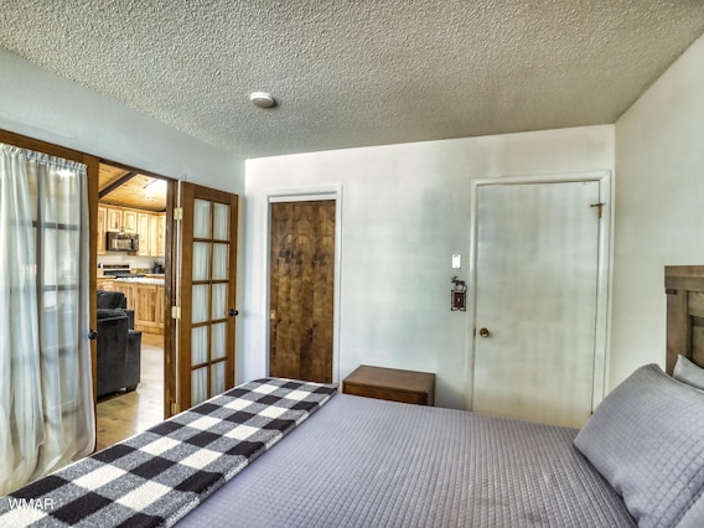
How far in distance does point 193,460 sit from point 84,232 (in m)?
1.69

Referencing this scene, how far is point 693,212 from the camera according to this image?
1.55 m

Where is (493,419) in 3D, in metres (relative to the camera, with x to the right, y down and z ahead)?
(0.69, 0.75, 1.70)

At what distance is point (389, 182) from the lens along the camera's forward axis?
119 inches

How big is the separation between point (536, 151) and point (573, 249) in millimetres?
778

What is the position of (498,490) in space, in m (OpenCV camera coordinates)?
(0.47, 0.73, 1.13)

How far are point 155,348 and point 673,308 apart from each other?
228 inches

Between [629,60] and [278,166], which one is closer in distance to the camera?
[629,60]

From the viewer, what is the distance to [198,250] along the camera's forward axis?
305 centimetres

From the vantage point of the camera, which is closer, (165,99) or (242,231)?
(165,99)

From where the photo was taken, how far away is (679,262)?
1629 mm

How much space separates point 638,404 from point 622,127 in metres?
1.99

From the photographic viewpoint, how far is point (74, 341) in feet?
6.98

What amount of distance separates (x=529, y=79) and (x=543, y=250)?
4.04 ft

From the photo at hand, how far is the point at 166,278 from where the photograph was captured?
2856mm

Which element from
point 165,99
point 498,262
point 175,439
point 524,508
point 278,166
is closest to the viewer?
point 524,508

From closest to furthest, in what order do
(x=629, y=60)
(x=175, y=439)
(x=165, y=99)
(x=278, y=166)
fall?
1. (x=175, y=439)
2. (x=629, y=60)
3. (x=165, y=99)
4. (x=278, y=166)

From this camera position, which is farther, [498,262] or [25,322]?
[498,262]

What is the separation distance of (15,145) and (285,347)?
96.3 inches

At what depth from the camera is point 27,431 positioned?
1.87 metres

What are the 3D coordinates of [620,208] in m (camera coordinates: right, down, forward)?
(1.81, -0.37, 2.37)

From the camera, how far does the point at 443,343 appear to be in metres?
2.87

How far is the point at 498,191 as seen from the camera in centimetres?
272
